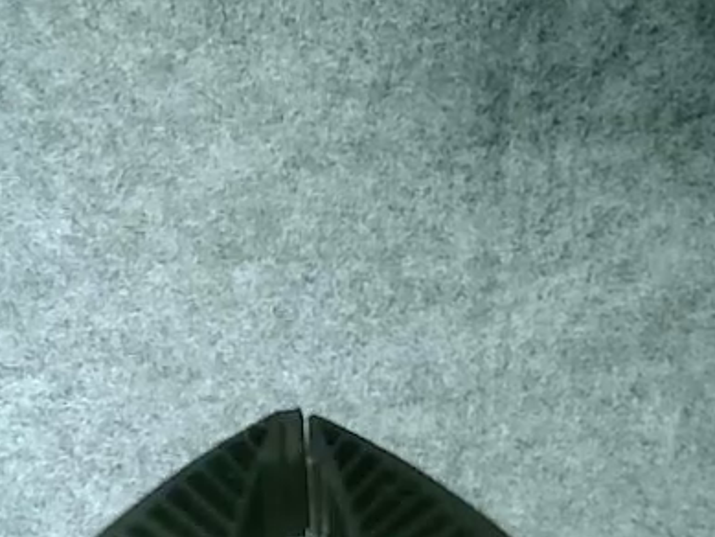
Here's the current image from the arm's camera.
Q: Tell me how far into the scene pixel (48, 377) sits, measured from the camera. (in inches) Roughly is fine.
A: about 9 inches
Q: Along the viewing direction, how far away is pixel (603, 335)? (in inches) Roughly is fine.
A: about 8 inches
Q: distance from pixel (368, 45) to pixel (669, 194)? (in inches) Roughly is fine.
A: about 3 inches
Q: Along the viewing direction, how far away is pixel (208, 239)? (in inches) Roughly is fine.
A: about 8 inches
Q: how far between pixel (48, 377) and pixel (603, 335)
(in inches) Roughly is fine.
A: about 6 inches
